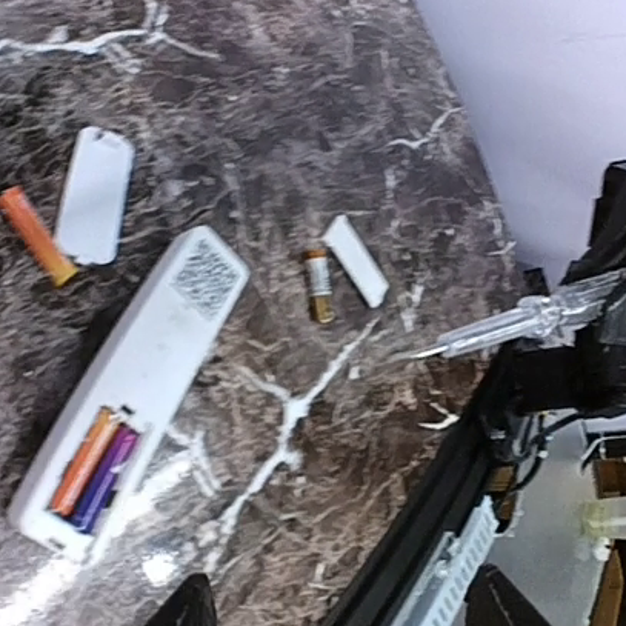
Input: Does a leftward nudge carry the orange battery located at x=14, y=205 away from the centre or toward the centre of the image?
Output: away from the centre
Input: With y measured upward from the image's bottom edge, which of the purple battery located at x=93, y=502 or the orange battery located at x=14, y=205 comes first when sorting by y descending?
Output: the orange battery
